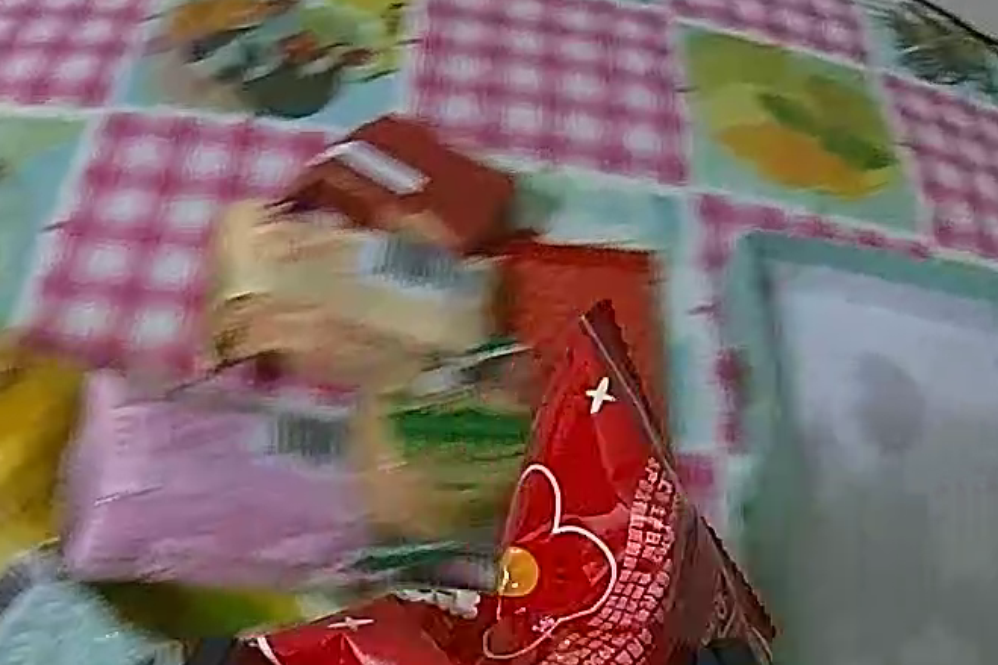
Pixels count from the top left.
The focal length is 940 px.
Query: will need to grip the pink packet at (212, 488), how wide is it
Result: 5.6 centimeters
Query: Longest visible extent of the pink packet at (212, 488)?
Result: 8.4 centimeters
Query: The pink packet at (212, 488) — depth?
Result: 23.8 centimeters
